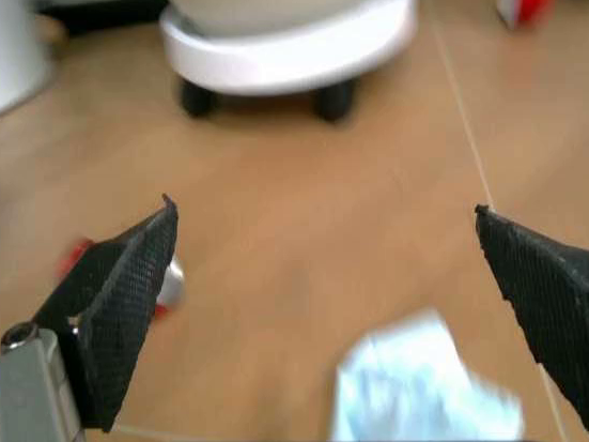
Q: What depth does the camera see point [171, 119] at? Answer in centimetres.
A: 57.1
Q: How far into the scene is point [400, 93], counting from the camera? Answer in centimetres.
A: 51.0
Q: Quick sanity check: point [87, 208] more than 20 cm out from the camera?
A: Yes
